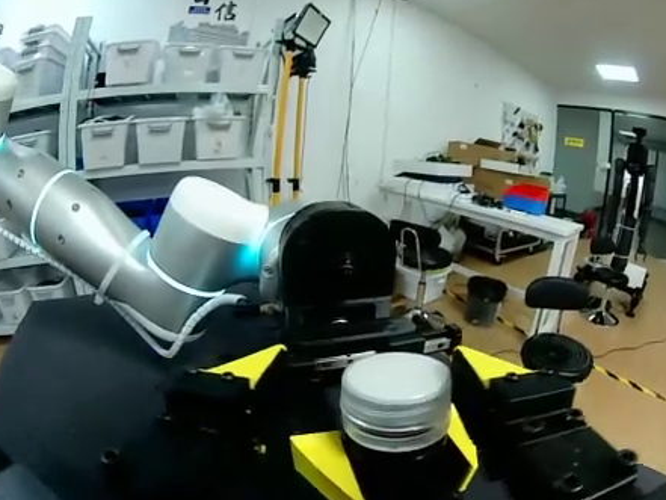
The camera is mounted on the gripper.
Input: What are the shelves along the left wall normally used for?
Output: They are normally used for storing things off the floor.
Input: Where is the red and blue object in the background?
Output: It is on the long white table.
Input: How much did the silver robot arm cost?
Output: The photo doesn't show what the robot arm cost, so I can't tell.
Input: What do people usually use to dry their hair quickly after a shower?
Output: A hair dryer
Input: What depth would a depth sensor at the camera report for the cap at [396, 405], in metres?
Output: about 0.07 m
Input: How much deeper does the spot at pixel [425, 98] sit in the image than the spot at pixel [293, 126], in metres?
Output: about 0.56 m
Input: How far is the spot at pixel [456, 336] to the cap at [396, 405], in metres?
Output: about 0.13 m
